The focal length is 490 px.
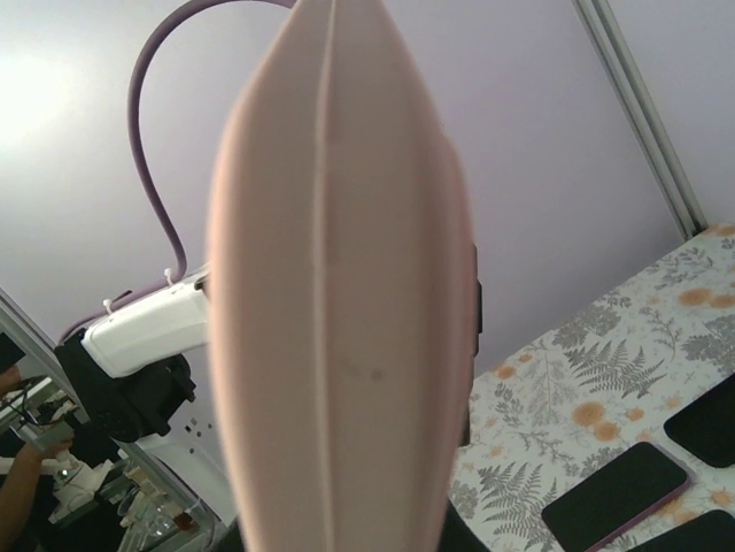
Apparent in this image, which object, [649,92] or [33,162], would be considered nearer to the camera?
[33,162]

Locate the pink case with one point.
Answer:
(337, 288)

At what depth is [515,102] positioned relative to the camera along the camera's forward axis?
789mm

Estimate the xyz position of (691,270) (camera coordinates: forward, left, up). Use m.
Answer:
(0.762, -0.489, 0.008)

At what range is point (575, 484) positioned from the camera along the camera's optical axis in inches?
22.69

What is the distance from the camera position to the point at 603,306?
0.815 m

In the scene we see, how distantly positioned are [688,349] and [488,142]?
0.408 m

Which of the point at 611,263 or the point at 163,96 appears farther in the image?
the point at 611,263

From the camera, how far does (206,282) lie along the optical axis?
0.358 metres

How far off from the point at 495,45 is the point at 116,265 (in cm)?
68.8

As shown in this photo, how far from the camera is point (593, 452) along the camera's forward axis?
59.8cm

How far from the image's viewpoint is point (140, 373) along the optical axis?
481 mm

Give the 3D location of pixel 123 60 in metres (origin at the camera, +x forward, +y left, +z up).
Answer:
(0.694, 0.353, 0.311)

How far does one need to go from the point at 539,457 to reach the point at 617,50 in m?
0.611

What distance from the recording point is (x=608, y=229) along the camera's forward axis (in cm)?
86.7

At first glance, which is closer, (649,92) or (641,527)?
(641,527)

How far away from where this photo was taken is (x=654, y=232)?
0.878 meters

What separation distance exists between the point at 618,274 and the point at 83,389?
84.7 centimetres
